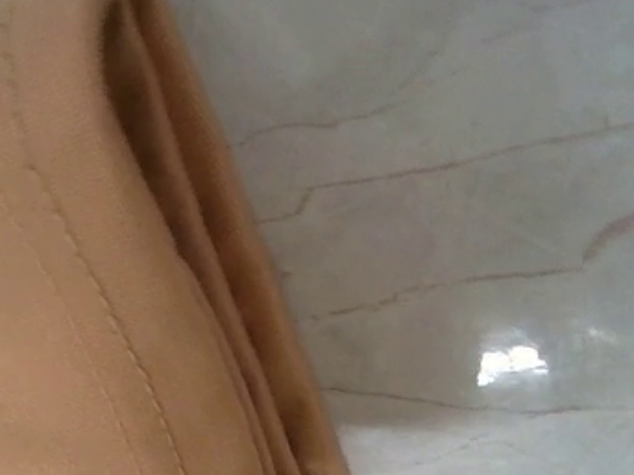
<question>Could you estimate how far the point at <570, 318> is from the camera?</question>
<answer>9.6 cm.</answer>
<question>How far is the point at <230, 280> from where the picture was taken?</question>
<answer>9.5 cm.</answer>
<question>What depth does the camera see the point at <603, 182> at?</question>
<answer>8.9 cm.</answer>
<question>Give the depth of the point at <352, 357> relative to the camera.</question>
<answer>10.1 cm.</answer>
<question>How much distance separates the camera from the point at <562, 174>?</question>
<answer>8.9 cm.</answer>
